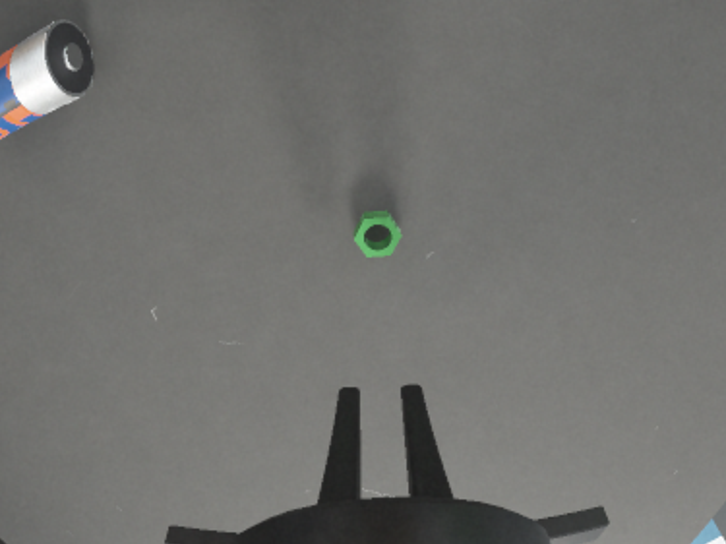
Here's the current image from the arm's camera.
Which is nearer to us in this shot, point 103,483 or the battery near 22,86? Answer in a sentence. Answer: Of point 103,483 and the battery near 22,86, the shallower in depth is the battery near 22,86.
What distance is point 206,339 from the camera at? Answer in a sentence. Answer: The picture puts point 206,339 at a depth of 15.1 cm.
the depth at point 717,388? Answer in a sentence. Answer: The range from the camera to point 717,388 is 18.3 cm.
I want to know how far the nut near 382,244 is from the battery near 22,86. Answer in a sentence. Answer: Between the nut near 382,244 and the battery near 22,86, the distance is 12.3 cm.
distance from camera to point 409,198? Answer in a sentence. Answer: Point 409,198 is at a depth of 12.9 cm.
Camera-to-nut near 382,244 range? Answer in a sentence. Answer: The camera depth at the nut near 382,244 is 13.3 cm.
